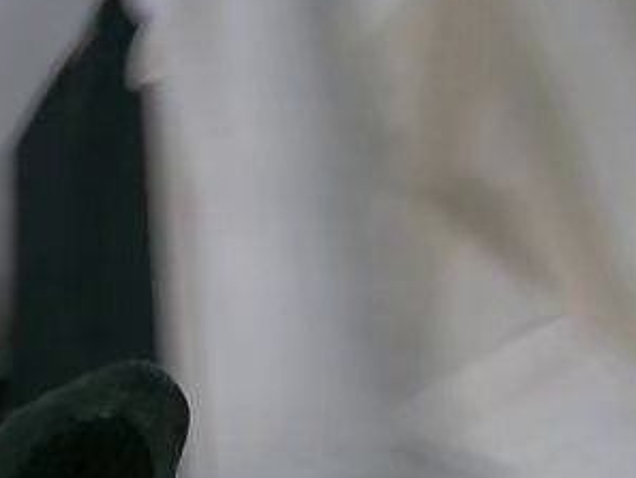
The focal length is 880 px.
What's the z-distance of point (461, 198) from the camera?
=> 0.341 metres
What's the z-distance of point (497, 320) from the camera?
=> 0.314 metres
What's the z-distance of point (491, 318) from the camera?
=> 0.318 metres
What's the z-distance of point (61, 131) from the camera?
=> 0.875 metres
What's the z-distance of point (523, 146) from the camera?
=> 0.321 metres
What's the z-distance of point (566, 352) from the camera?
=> 0.289 metres
